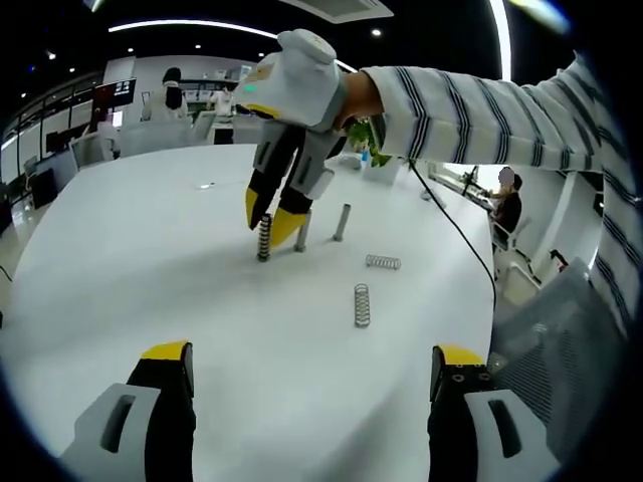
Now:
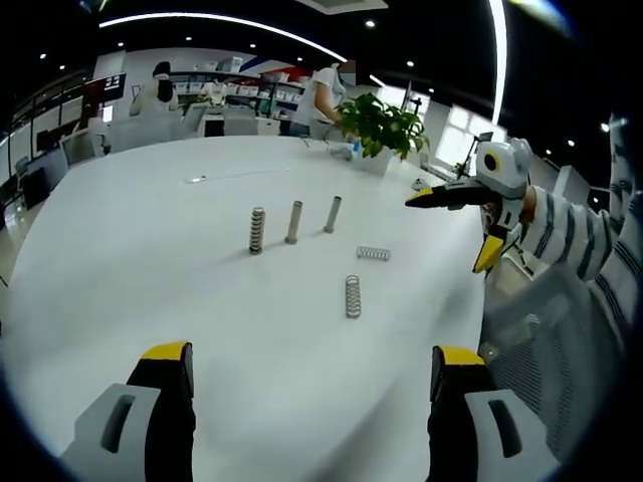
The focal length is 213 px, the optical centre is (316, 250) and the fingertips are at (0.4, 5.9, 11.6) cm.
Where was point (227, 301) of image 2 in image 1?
[233, 307]
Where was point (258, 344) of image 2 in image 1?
[264, 352]
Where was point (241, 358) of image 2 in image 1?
[246, 365]
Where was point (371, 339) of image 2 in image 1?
[379, 349]
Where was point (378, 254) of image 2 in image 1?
[387, 263]
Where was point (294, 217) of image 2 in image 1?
[304, 225]
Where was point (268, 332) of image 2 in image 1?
[275, 340]
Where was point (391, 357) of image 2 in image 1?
[398, 367]
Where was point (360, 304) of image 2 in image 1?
[370, 313]
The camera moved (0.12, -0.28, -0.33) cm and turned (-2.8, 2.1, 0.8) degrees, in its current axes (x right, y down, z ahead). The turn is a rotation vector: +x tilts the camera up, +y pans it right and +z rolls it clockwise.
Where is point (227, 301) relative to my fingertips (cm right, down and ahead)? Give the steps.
In image 1: (233, 307)
Lens distortion: small
Without the rotation = (233, 307) rotated by (2.8, -2.1, -0.8) degrees = (226, 298)
Parallax in y = 298 - 301 = -3 px, too small to triangulate
Estimated depth: about 18.7 cm
Right of the camera: about -8.5 cm
Down from the camera: about 4.9 cm
From the fingertips = (right, down, depth) - fingertips = (-8.5, 4.9, 18.7) - (0.4, 5.9, 11.6) = (-8.9, -1.0, 7.1) cm
Between the fingers? no
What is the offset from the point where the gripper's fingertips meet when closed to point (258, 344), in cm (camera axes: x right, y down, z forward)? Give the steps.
In image 1: (264, 352)
Lens distortion: small
Without the rotation = (264, 352) rotated by (2.8, -2.1, -0.8) degrees = (258, 341)
Parallax in y = 341 - 344 = -3 px, too small to triangulate
Estimated depth: about 16.0 cm
Right of the camera: about -4.8 cm
Down from the camera: about 7.9 cm
From the fingertips = (right, down, depth) - fingertips = (-4.8, 7.9, 16.0) - (0.4, 5.9, 11.6) = (-5.2, 2.0, 4.4) cm
Between the fingers? no
